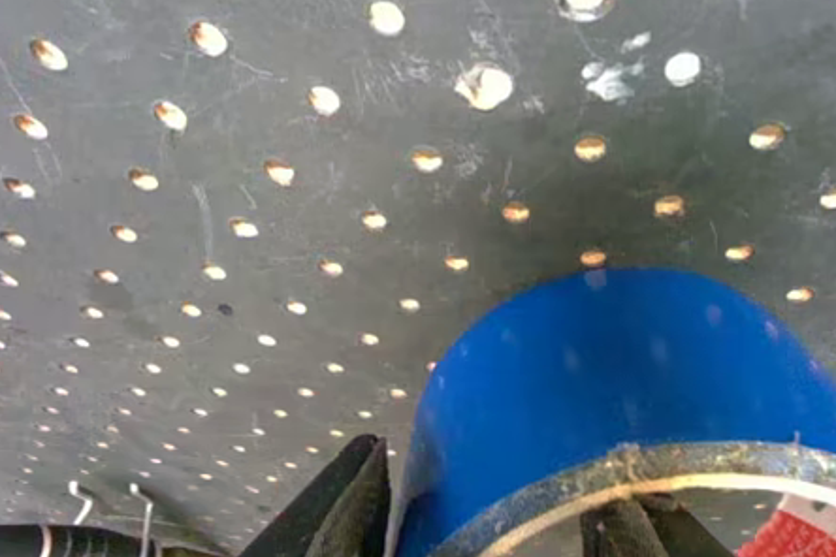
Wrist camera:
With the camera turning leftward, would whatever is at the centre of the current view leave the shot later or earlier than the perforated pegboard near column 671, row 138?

later

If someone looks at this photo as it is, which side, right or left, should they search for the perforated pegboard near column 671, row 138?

right

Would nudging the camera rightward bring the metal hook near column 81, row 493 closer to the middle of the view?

no

